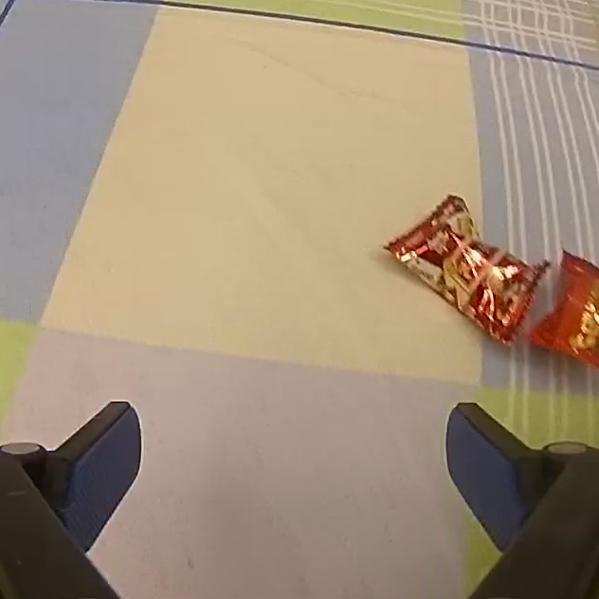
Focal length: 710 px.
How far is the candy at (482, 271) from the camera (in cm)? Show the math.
Physical span ≈ 4.8 cm
Edge pixels: (420, 222), (528, 307)
Span in pixels = √((528 − 420)² + (307 − 222)²) = 137 px
Distance from the camera = focal length × physical span / span in pixels = 710 × 4.8 / 137 = 24.9 cm
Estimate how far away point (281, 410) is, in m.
0.214
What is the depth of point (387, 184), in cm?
26.9
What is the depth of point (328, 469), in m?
0.205
